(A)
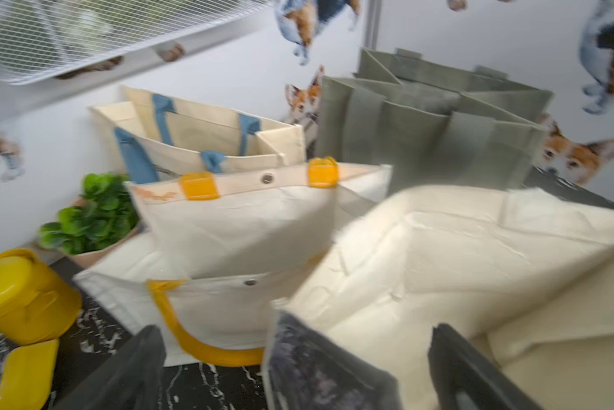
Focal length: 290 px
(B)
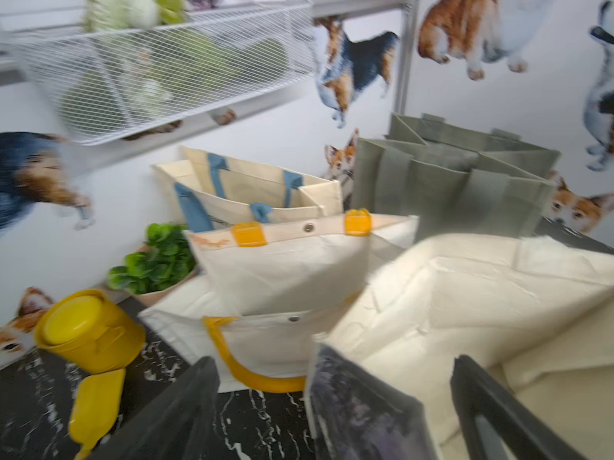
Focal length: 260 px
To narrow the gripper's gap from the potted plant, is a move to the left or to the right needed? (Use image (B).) Left.
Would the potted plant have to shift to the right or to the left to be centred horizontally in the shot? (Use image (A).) Right.
